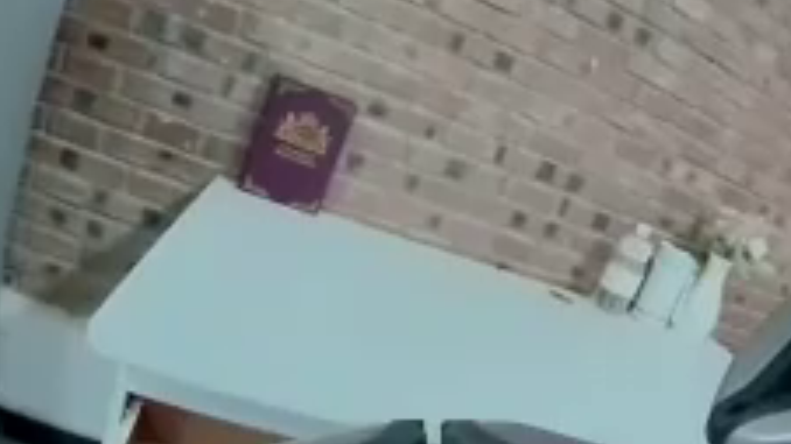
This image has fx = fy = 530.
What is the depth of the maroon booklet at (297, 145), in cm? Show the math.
Physical span ≈ 16.2 cm
Endpoints: (253, 129), (338, 161)
Apparent span = √((338 − 253)² + (161 − 129)²) = 91 px
Depth = focal length × physical span / apparent span = 530 × 16.2 / 91 = 94.4 cm
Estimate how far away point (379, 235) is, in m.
1.014
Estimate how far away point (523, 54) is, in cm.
102.1
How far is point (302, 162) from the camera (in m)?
0.934
